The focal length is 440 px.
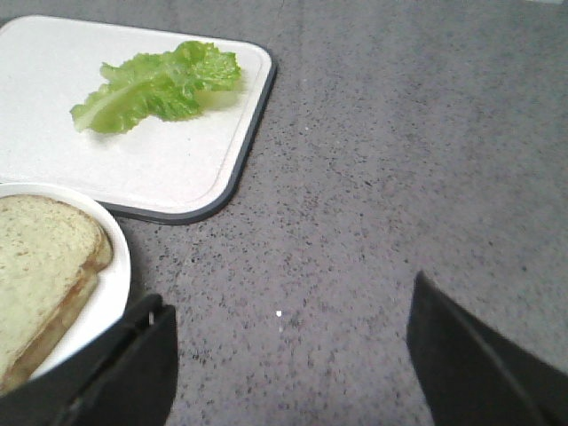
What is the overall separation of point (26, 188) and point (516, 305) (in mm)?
337

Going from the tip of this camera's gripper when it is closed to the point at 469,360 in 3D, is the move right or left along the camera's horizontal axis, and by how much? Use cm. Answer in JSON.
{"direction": "right", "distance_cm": 3.2}

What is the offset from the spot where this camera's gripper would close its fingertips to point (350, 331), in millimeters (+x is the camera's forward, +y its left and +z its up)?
(165, -41, -51)

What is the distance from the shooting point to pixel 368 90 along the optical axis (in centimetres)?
43.9

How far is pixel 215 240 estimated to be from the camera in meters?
0.321

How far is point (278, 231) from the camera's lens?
1.076 feet

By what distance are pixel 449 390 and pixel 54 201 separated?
0.283m

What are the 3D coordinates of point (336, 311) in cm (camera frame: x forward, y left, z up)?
(28.9, -3.7, -7.2)

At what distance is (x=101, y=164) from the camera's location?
1.166 feet

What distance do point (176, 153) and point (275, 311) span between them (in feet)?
0.528

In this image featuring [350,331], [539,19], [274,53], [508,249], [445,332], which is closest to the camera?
[445,332]

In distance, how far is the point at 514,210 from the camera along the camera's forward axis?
34.9 centimetres

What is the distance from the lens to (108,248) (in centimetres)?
29.3

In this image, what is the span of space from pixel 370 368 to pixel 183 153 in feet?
0.726

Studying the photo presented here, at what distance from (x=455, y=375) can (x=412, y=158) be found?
31.2cm

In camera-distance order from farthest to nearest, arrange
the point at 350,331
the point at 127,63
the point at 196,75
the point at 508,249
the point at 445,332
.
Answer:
the point at 127,63 > the point at 196,75 > the point at 508,249 > the point at 350,331 > the point at 445,332

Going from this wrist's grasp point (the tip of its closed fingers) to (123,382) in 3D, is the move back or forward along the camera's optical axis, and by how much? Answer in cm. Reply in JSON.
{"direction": "back", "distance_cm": 3.1}

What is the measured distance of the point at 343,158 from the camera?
1.242 feet

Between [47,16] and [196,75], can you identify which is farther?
[47,16]

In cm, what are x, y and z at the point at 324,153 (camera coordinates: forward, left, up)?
(38.2, -3.8, 4.3)

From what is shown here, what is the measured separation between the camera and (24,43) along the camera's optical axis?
0.459 meters

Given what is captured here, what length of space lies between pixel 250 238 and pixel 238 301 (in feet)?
0.167

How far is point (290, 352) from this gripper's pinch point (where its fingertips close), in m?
0.166

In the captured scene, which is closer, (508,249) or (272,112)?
(508,249)

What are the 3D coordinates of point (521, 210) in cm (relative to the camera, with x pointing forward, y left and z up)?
(34.9, -19.0, -0.6)

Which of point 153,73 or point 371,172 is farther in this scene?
point 153,73

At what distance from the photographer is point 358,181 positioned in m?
0.362
